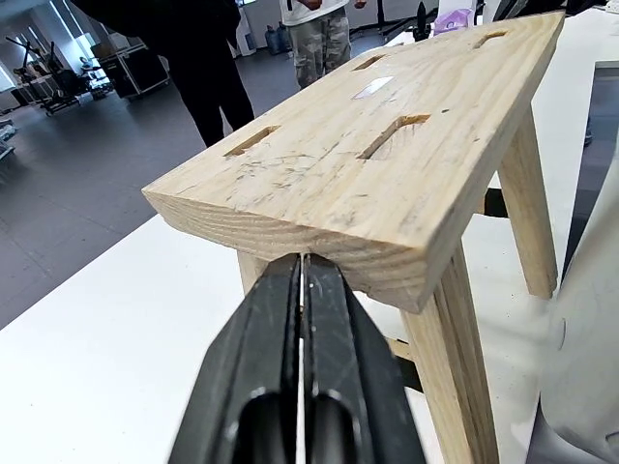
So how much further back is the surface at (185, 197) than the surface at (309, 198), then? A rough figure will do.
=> 0.03 m
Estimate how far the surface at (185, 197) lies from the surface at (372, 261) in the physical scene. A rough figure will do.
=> 0.10 m
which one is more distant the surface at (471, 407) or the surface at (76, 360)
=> The surface at (76, 360)
